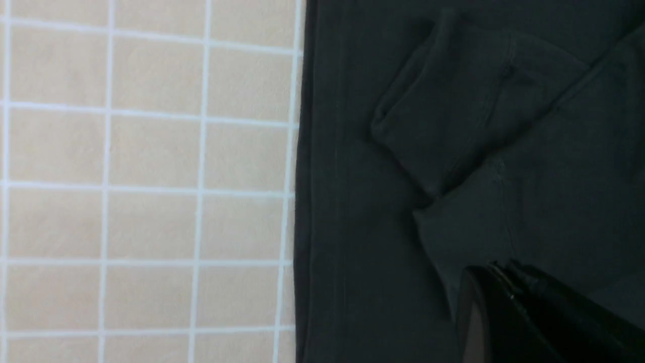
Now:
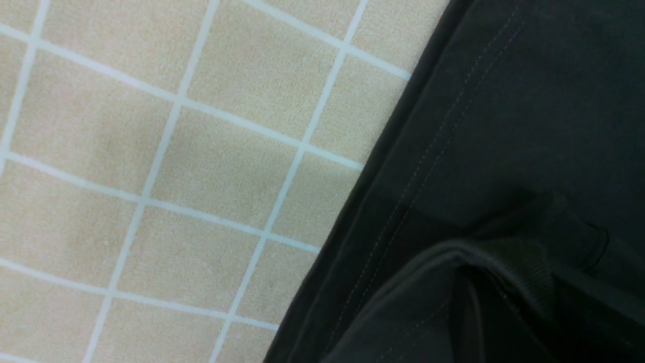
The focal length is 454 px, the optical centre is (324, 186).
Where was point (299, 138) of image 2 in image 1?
[202, 37]
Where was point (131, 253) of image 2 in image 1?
[112, 154]
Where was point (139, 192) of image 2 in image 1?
[103, 106]
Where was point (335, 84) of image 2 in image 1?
out of view
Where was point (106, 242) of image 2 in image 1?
[92, 149]
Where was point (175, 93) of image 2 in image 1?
[107, 27]
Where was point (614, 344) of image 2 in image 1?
on the gripper
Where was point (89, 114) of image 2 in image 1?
[55, 59]
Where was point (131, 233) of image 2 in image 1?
[107, 138]
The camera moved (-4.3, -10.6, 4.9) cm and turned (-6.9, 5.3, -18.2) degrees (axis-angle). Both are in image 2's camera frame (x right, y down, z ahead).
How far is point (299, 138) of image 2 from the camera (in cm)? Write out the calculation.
Match in image 1: (202, 37)
Lens distortion: small
With the camera's turn undone = (202, 37) rotated by (6.9, -5.3, 18.2) degrees = (215, -71)
Disparity in y = -71 - 138 = -209 px
Pixels from centre = -71 - 186 = -257 px
Depth = (focal length · move down - pixels from centre · move ahead) / disparity = (454 · (-10.6) - (-257) · 4.9) / (-209) = (-4812.4 - (-1259.3)) / (-209) = -3553.1 / (-209) = 17.0 cm
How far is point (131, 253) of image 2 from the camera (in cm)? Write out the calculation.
Match in image 1: (112, 154)
Lens distortion: small
With the camera's turn undone = (112, 154) rotated by (6.9, -5.3, 18.2) degrees = (84, 19)
Disparity in y = 19 - 253 = -234 px
Pixels from centre = 19 - 186 = -167 px
Depth = (focal length · move down - pixels from centre · move ahead) / disparity = (454 · (-10.6) - (-167) · 4.9) / (-234) = (-4812.4 - (-818.3)) / (-234) = -3994.1 / (-234) = 17.1 cm
